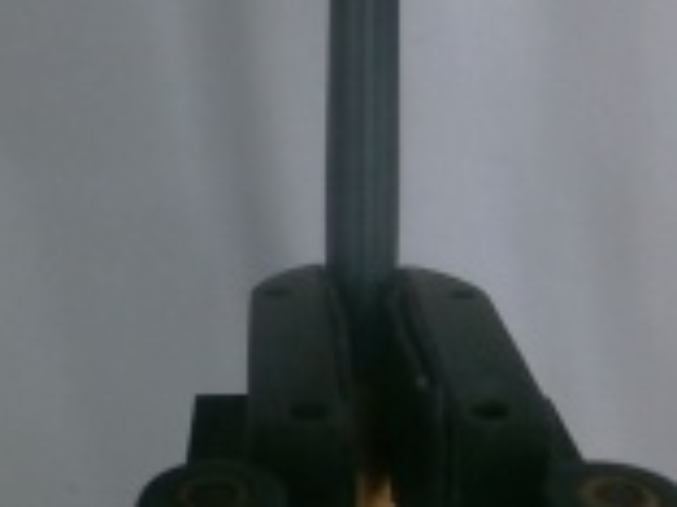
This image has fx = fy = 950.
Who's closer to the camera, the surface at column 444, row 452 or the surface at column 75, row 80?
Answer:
The surface at column 444, row 452.
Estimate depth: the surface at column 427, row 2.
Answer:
6.7 in.
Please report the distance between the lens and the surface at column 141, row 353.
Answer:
6.7 in.
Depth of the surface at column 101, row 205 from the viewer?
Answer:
6.6 in.
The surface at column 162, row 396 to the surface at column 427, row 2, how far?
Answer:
3.4 in.
